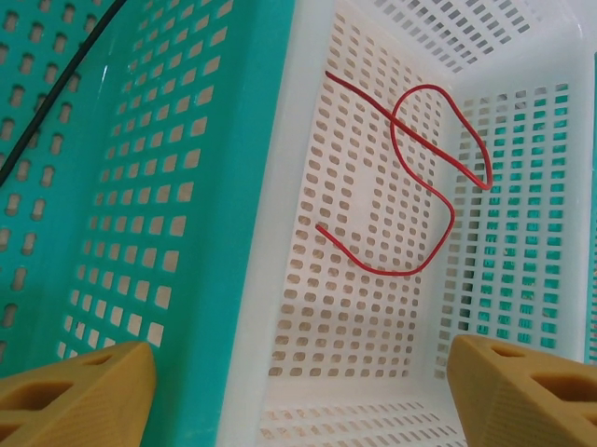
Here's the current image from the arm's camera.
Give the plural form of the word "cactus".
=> The plural of "cactus" is "cacti" or "cactuses".
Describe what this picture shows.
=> A gripper's two tan fingers reach toward a white perforated plastic basket with a red wire in it, beside a teal basket with a black cable across it.
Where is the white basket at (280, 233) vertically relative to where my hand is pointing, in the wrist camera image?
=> Nudge it 0.8 inches up.
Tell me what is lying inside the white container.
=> A red wire
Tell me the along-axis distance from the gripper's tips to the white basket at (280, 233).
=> Around 1.0 inches forward.
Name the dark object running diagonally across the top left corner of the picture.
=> A black cable
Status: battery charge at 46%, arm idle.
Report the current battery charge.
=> The battery charge is 46%.
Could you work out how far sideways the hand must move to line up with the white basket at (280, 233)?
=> I'd say 0.2 inches to the left.
